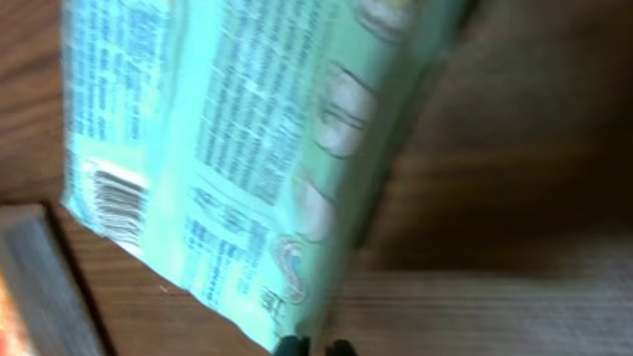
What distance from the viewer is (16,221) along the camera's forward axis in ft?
0.506

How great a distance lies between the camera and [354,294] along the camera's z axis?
0.382 ft

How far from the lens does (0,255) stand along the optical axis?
0.148 metres

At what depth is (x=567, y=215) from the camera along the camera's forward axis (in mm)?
88

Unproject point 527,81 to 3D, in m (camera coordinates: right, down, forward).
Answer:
(0.037, -0.017, 0.083)

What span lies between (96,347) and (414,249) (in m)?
0.132

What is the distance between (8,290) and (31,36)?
0.259ft

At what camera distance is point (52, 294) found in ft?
0.527

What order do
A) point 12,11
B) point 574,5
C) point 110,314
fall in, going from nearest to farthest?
point 574,5, point 12,11, point 110,314

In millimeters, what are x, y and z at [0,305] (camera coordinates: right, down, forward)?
(-100, 40, 150)

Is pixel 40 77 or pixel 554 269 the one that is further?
pixel 40 77

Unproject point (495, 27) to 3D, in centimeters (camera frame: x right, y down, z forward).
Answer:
(3.1, -2.6, 8.2)

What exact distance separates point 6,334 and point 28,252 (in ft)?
0.089

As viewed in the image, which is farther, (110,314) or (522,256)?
(110,314)

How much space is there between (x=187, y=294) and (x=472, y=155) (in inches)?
3.84

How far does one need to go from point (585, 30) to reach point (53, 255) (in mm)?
166

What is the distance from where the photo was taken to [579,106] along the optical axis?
8.1cm

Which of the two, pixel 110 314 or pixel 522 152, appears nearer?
pixel 522 152

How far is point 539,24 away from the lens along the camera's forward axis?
0.079 m

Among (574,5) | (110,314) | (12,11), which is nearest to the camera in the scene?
(574,5)

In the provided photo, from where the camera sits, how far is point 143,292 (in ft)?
0.515

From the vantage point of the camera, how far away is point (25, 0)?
134 millimetres
